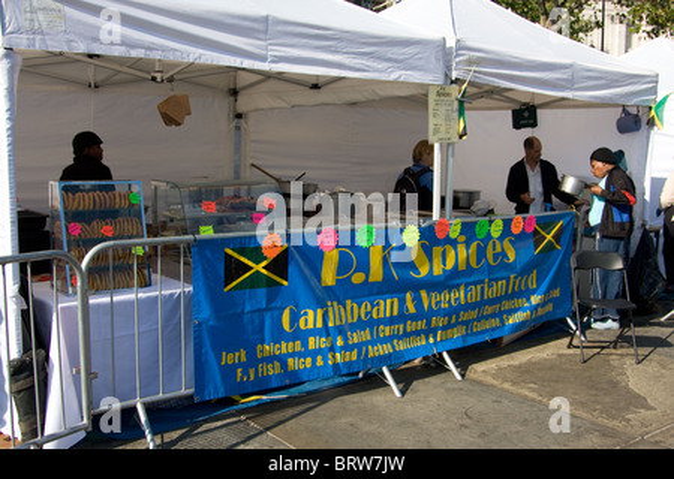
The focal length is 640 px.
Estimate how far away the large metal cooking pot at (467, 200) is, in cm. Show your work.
Edge pixels: (453, 198), (480, 198)
True size ≈ 35.4 cm
Size in pixels = 480 - 453 = 27 px
Distance from the camera = focal length × true size / size in pixels = 640 × 35.4 / 27 = 839.1 cm
